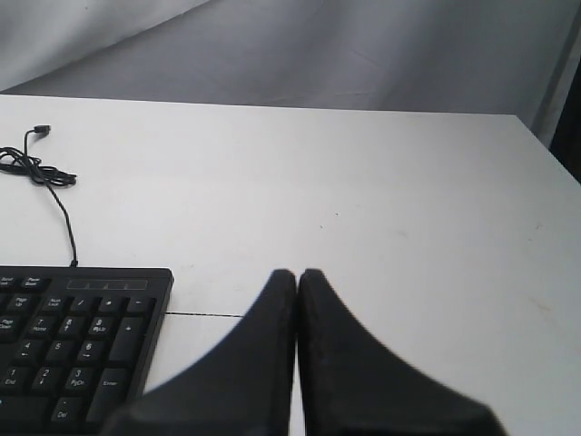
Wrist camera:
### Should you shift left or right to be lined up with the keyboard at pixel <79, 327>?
left

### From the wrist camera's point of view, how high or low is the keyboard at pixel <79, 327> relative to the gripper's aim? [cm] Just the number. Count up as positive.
-10.8

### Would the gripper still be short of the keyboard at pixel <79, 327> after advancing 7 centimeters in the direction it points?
yes

